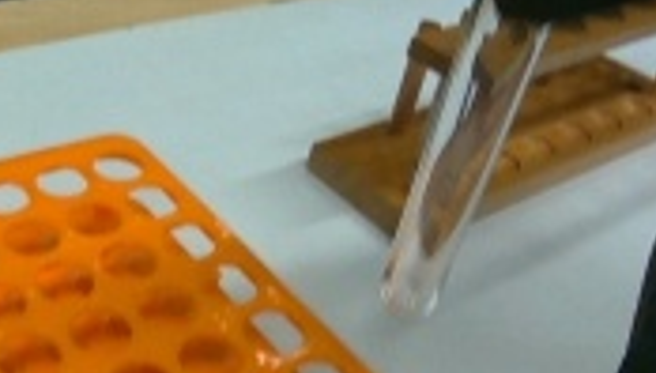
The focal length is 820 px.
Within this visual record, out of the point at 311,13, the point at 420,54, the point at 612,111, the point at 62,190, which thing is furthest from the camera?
the point at 311,13

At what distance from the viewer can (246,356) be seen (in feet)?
0.753

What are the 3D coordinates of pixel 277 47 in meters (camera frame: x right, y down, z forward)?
(-0.033, -0.083, 0.496)

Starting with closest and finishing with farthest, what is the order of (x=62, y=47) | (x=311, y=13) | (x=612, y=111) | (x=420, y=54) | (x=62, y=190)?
1. (x=62, y=190)
2. (x=420, y=54)
3. (x=62, y=47)
4. (x=612, y=111)
5. (x=311, y=13)

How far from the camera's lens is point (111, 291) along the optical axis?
235mm

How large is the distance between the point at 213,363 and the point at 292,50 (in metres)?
0.300

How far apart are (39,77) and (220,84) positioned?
0.319ft

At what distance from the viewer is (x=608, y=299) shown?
1.227ft

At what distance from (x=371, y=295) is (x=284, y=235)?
0.150ft

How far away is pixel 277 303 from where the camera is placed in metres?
0.250

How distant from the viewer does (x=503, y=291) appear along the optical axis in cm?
36.1

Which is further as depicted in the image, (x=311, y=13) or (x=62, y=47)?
(x=311, y=13)

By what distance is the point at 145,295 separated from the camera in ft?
0.782

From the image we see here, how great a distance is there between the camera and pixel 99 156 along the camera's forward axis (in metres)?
0.290

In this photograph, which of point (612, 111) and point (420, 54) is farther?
point (612, 111)

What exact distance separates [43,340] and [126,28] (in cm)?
34.4

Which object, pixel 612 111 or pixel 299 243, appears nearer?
pixel 299 243

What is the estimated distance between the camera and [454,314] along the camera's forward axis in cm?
34.2

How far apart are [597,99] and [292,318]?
302 millimetres

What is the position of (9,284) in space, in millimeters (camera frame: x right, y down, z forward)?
(-94, 29, 228)

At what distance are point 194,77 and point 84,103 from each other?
68 millimetres

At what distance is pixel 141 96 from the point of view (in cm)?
41.9

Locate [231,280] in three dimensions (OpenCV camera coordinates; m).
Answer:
(-0.039, 0.037, 0.324)
